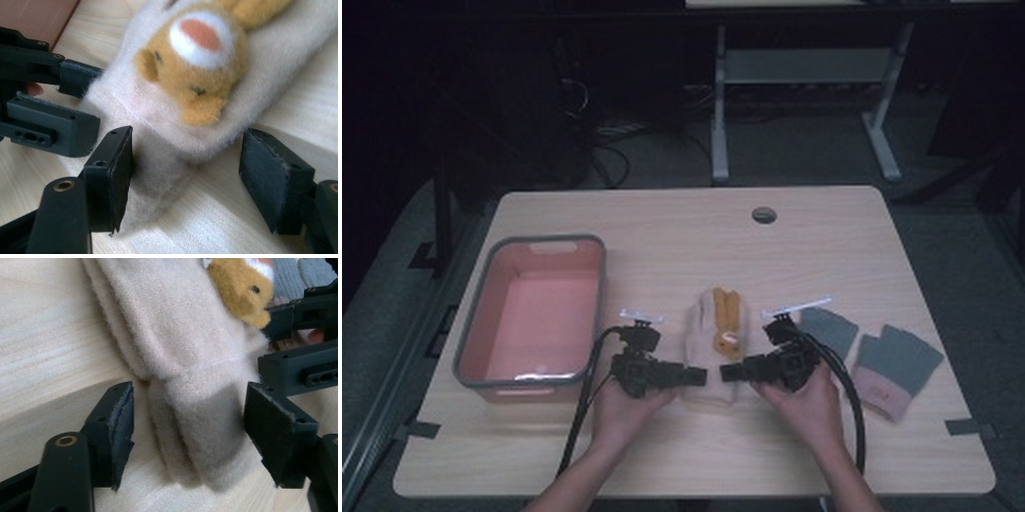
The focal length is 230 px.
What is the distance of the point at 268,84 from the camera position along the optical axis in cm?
9.6

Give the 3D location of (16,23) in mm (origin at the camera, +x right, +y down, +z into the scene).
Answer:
(-136, -92, 200)

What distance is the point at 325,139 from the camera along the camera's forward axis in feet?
0.315

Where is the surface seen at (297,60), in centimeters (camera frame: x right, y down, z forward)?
(5.4, -2.8, 9.7)

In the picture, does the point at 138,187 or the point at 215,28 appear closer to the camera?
the point at 215,28

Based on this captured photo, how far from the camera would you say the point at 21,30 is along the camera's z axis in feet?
0.672

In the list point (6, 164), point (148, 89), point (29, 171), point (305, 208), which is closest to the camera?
point (305, 208)

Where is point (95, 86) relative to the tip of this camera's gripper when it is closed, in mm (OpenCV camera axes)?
(-49, -30, 19)

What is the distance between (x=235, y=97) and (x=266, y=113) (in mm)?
24

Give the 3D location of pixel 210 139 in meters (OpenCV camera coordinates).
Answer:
(0.019, 0.005, 0.103)

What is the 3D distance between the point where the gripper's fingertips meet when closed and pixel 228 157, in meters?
0.025

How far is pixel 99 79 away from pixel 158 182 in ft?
0.225

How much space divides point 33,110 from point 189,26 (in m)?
0.076

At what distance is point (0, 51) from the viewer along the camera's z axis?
0.137 meters

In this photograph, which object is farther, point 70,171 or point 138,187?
point 70,171

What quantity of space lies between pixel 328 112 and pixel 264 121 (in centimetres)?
2.6

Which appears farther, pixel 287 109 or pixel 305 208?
pixel 287 109

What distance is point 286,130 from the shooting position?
0.104 meters

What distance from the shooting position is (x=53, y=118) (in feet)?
0.336

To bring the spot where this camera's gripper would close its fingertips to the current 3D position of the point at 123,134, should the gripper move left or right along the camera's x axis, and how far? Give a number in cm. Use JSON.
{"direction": "left", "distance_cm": 2.4}

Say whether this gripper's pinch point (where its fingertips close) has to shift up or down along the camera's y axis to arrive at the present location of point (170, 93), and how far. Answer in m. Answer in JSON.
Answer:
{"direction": "up", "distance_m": 0.020}

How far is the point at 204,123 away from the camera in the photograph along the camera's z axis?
94 millimetres

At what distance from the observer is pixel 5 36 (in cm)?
15.0

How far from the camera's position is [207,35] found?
80 millimetres

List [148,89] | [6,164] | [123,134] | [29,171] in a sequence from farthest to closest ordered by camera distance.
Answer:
1. [6,164]
2. [29,171]
3. [148,89]
4. [123,134]

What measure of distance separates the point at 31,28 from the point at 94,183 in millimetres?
210

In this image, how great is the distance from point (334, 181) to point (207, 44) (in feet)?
0.186
